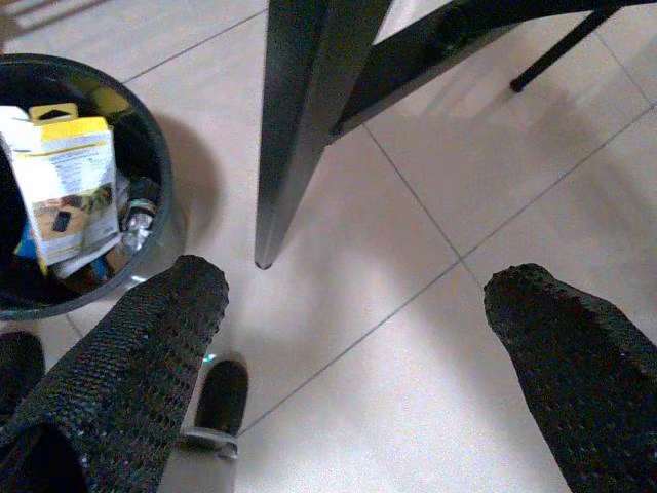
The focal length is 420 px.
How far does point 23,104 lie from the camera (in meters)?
0.463

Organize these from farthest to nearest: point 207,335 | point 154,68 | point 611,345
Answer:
point 154,68 > point 207,335 > point 611,345

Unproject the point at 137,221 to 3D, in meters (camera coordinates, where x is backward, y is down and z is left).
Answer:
(-0.597, -0.029, 0.275)

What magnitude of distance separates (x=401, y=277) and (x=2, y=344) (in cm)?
59.0

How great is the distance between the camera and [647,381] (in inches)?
2.38

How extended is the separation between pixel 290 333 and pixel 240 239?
16.5 cm

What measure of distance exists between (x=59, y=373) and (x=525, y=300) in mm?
88

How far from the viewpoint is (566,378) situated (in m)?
0.075

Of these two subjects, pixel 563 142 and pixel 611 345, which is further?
pixel 563 142

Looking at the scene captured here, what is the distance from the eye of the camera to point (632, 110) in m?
0.878

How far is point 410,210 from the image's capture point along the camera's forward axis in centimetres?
72.6

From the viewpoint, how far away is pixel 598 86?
0.867 meters

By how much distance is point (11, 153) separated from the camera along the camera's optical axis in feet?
1.510

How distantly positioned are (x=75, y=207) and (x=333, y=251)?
369 mm

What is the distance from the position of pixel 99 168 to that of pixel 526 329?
54.7cm

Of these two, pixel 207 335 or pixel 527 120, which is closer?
pixel 207 335

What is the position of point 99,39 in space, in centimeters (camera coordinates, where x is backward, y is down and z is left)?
(-68.1, -33.2, 37.7)

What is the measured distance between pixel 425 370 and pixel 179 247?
441 millimetres

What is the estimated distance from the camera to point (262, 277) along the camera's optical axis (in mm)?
651

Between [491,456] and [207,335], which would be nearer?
[207,335]

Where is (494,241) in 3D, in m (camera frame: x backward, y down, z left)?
(-0.761, 0.001, -0.306)

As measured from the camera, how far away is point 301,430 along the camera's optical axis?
631 millimetres

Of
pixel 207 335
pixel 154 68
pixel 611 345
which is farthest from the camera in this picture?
pixel 154 68
